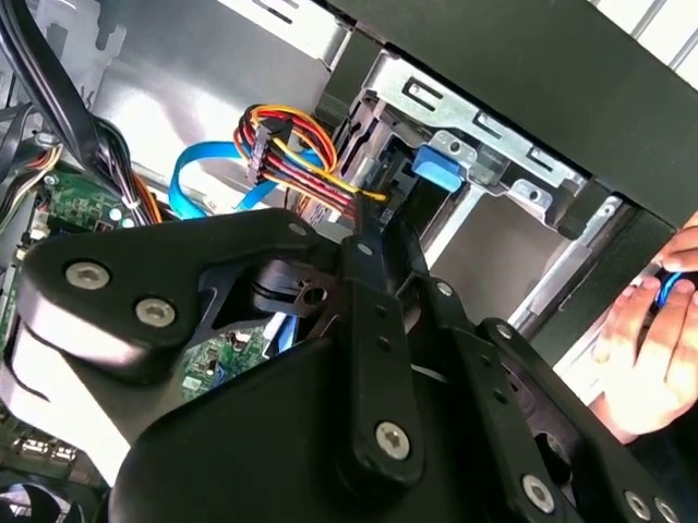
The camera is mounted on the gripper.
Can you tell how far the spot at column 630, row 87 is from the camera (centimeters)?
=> Roughly 12.5 cm.
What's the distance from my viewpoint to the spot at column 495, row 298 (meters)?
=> Roughly 0.215 m.
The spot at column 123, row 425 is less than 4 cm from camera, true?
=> No.
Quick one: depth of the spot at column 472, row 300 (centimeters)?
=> Roughly 23.4 cm.
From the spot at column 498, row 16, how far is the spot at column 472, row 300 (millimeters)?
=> Roughly 152 mm.
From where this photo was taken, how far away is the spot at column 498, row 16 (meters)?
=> Roughly 0.113 m.
